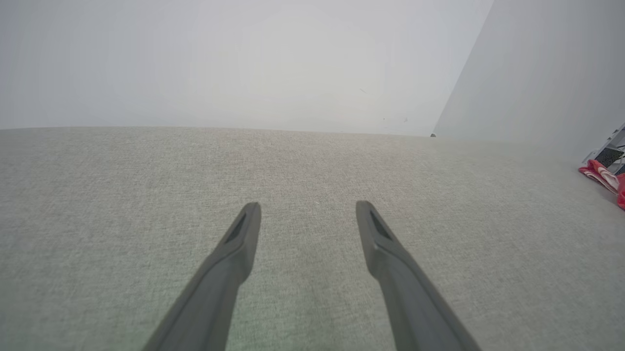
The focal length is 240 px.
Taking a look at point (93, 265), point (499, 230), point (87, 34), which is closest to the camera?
point (93, 265)

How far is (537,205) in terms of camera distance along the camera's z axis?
10.02 inches

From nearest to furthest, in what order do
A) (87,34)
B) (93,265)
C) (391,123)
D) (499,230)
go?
(93,265)
(499,230)
(87,34)
(391,123)

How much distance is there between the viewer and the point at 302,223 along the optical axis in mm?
182

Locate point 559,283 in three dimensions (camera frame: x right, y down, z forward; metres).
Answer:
(0.190, 0.087, 0.172)

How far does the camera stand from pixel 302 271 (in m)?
0.150

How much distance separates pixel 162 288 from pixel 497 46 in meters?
0.796

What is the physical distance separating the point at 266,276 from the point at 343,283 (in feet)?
0.154

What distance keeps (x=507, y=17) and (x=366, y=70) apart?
1.206 feet

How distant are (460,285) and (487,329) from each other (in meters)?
0.027

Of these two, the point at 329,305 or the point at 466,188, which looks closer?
the point at 329,305

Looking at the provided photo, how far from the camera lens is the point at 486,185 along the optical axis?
0.270 m

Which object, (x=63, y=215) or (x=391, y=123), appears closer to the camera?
(x=63, y=215)

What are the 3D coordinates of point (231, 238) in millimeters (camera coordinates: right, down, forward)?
(-28, 24, 85)

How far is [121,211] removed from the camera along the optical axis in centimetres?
17.1

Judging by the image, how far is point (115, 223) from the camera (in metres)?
0.161

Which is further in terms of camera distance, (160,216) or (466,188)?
(466,188)

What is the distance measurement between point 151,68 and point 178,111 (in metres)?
0.089

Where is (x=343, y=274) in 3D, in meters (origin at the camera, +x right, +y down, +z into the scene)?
(0.021, 0.067, 0.153)

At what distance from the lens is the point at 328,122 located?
0.580m

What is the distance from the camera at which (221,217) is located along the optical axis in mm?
177

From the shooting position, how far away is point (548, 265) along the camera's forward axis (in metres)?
0.185

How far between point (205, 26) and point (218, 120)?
178 millimetres
